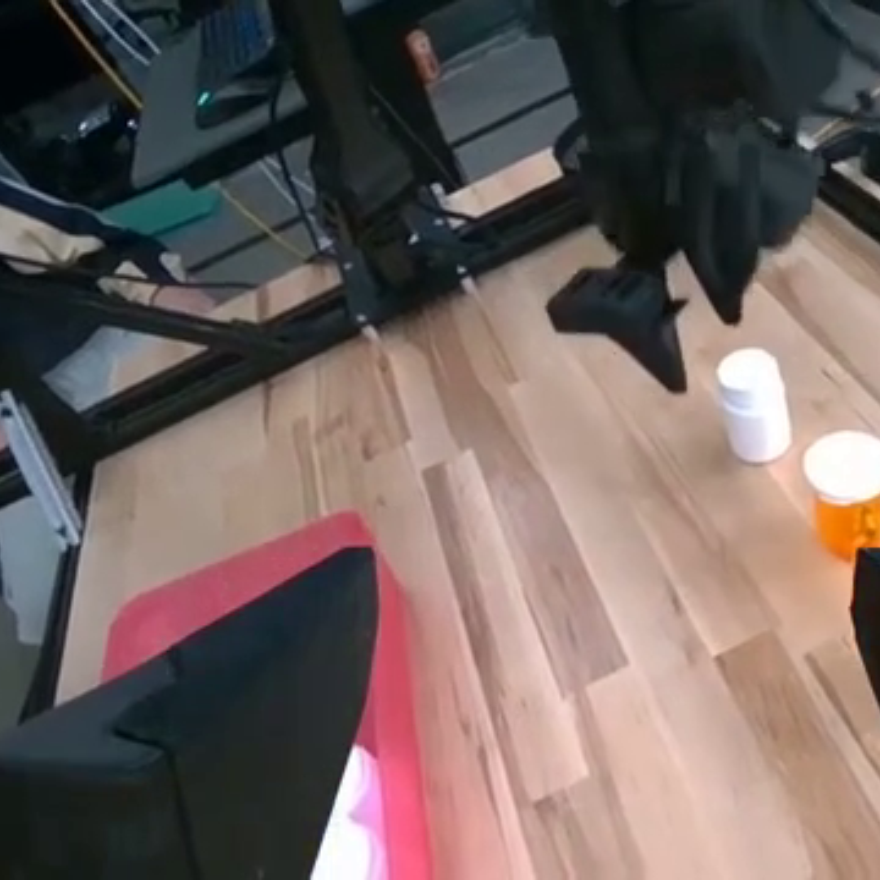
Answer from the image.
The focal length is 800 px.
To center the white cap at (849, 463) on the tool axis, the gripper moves 14.9cm right and 10.5cm down.
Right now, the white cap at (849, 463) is 34.9cm from the gripper tips.
